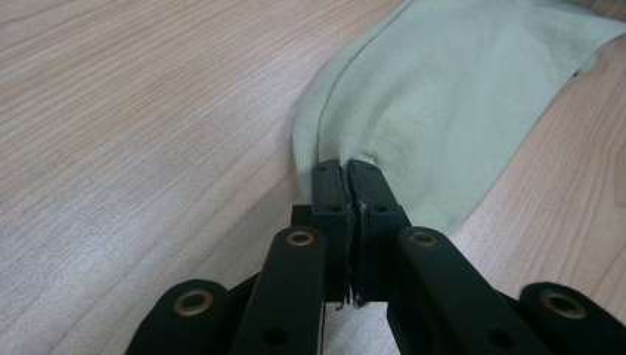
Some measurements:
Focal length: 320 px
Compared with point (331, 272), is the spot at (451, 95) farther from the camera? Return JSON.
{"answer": true}
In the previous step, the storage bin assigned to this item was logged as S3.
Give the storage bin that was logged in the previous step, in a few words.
Bin S3
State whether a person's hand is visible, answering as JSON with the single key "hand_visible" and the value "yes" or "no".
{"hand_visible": "no"}
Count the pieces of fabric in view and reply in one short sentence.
There is one piece of fabric in view.
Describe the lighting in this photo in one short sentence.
The lighting is soft and rather dim, with a faint sheen on the wooden surface.
